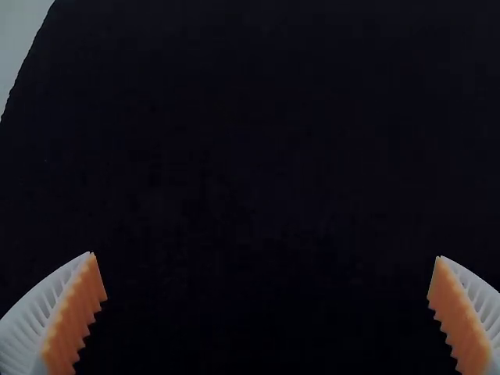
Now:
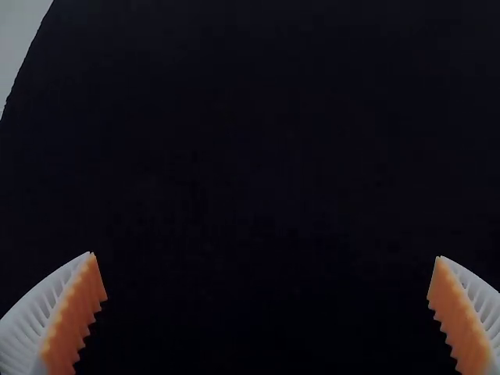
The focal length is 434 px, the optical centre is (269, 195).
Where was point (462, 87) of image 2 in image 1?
[473, 115]
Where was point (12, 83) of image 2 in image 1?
[16, 76]
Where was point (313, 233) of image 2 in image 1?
[323, 262]
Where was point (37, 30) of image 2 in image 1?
[43, 19]
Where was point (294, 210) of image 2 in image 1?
[305, 237]
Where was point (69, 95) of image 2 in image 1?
[74, 95]
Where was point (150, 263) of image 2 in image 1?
[157, 284]
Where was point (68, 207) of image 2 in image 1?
[72, 217]
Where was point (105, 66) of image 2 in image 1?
[113, 66]
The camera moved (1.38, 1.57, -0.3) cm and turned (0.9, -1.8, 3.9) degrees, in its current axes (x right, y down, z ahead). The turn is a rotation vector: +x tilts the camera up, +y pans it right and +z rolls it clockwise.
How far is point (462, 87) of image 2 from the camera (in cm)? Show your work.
In image 1: (473, 115)
Lens distortion: too large to triangulate
Depth ≈ 30.1 cm
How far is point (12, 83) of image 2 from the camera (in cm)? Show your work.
In image 1: (16, 76)
Lens distortion: too large to triangulate
Depth ≈ 29.4 cm
